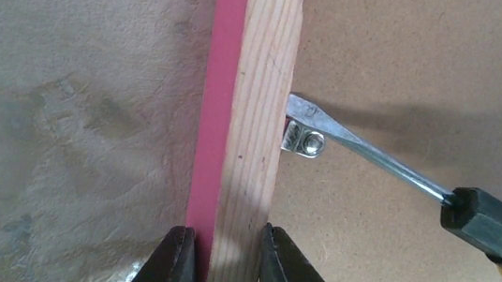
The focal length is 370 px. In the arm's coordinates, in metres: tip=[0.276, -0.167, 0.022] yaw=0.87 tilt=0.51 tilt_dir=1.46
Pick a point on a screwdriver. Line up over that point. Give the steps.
Screwdriver: at (472, 215)
Where the gripper would land: (228, 247)
Error right in the image: about 0.049 m
Error up in the image: about 0.012 m
Image right, in the arm's axes = (cos(yaw), sin(yaw)) = (cos(0.87), sin(0.87)) = (0.645, 0.764)
Image up, in the arm's axes = (-sin(yaw), cos(yaw)) = (-0.764, 0.645)
Move = error right * image right + error up * image up = 0.049 * (0.645, 0.764) + 0.012 * (-0.764, 0.645) = (0.022, 0.045) m
Target = tip + move = (0.276, -0.167) + (0.022, 0.045) = (0.298, -0.122) m
Length of the move = sqrt(0.022^2 + 0.045^2) = 0.050 m
Lined up before the move (within 0.02 m)? 0.050 >= 0.02, so no
